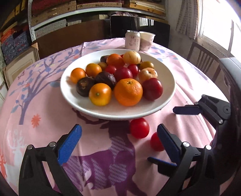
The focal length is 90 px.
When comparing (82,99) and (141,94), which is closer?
(141,94)

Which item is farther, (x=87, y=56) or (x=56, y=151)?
(x=87, y=56)

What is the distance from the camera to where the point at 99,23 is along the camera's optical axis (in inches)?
29.91

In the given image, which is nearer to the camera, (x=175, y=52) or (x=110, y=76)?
(x=110, y=76)

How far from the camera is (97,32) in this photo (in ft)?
2.71

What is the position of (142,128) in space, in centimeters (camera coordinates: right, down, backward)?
(3.1, 3.9, -11.7)

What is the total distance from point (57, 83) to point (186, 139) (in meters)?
0.32

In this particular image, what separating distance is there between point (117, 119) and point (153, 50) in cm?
38.6

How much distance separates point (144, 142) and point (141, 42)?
1.254 ft

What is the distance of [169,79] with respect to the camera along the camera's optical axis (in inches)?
7.03

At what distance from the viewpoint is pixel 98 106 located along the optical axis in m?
0.15

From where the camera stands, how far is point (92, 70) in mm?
184

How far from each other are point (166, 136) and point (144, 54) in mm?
254

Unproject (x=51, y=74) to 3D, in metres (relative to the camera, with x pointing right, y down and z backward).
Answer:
(-0.224, -0.082, -0.240)

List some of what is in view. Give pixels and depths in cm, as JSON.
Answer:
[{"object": "desk", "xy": [44, 105], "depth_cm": 15.9}, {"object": "wide white plate", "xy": [72, 96], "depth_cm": 14.9}, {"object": "white paper cup", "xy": [146, 40], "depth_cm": 32.0}, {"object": "pale drink can", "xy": [132, 40], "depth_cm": 30.8}]

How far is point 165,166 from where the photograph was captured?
2.99 inches

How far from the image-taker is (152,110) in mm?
117

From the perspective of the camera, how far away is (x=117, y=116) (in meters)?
0.11
